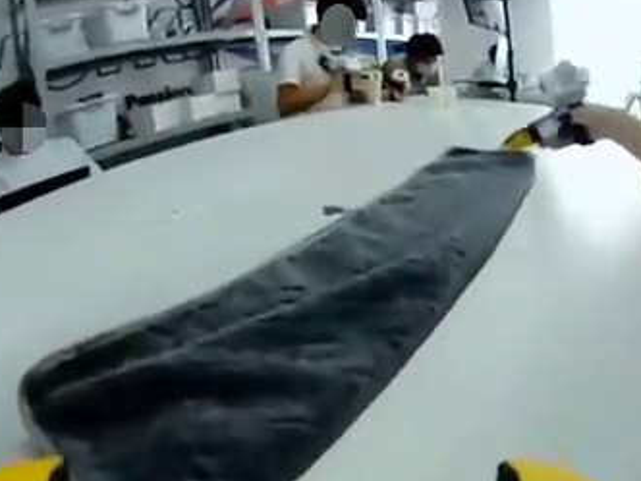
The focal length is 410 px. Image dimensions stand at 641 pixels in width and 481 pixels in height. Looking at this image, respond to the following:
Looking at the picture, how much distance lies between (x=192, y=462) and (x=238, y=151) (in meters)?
0.967

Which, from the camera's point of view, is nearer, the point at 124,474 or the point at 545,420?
the point at 124,474

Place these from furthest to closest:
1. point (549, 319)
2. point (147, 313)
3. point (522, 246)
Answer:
point (522, 246), point (147, 313), point (549, 319)

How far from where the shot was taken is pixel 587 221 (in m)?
0.445

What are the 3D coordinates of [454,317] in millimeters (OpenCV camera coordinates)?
(97, 54, 279)

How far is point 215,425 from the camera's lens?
18.6cm

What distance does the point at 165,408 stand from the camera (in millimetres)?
195

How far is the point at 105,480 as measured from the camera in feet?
0.498

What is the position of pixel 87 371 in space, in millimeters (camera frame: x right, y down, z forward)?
(-147, 80, 217)

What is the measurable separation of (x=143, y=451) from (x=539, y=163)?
852mm

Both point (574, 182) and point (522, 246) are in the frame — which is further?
point (574, 182)

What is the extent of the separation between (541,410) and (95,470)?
240 mm

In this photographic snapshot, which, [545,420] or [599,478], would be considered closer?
[599,478]

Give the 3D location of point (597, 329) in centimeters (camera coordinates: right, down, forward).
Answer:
(20.6, 5.9, 24.4)

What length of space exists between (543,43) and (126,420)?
231.13 inches

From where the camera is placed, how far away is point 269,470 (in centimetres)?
16.6

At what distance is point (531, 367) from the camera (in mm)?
219

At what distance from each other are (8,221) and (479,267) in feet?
3.157

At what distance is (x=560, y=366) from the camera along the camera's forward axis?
21.6 centimetres

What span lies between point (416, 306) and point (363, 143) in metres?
0.763

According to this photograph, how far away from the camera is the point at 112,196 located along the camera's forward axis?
0.778 m

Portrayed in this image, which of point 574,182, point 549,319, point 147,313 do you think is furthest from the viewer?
point 574,182

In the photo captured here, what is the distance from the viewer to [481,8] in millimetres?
1957
